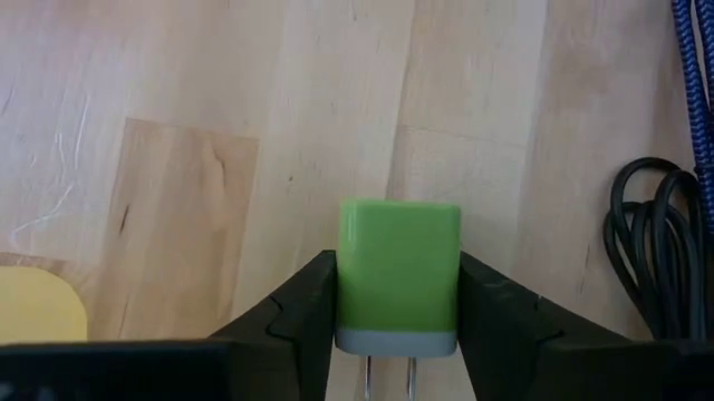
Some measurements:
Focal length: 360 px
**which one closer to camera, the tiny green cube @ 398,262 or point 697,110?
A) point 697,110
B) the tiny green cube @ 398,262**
B

